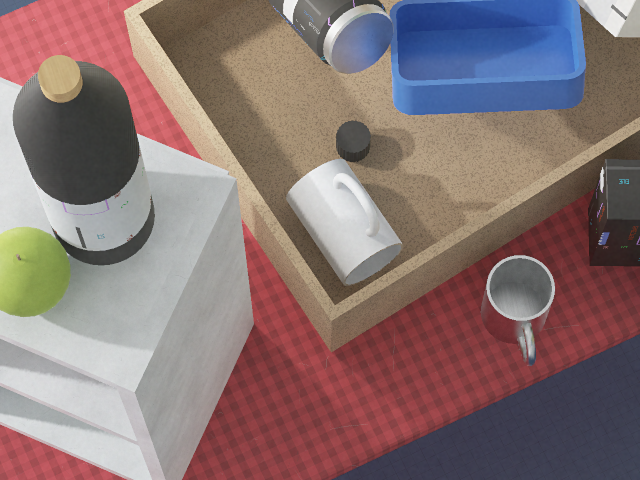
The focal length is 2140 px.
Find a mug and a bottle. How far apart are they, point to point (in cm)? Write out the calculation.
Mug: pixel (518, 302), depth ≈ 225.1 cm
Bottle: pixel (85, 160), depth ≈ 157.2 cm
Difference in the image plane ≈ 40.1 cm
Depth difference = 225.1 - 157.2 = 67.9 cm
Total distance = √(difference in the image plane² + depth difference²) = √(40.1² + 67.9²) = 78.9 cm
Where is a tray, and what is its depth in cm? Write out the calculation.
Position in the image: (486, 56)
Opposite edges: (391, 58), (584, 51)
Apparent span = √((584 - 391)² + (58 - 51)²) = 193 px
Actual span ≈ 19.8 cm
Distance from the camera = focal length × actual span / apparent span = 2140 × 19.8 / 193 = 219.5 cm
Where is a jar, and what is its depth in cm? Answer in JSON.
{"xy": [340, 30], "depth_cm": 214.9}
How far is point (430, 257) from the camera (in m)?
2.146
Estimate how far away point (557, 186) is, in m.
2.191
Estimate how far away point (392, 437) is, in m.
2.211
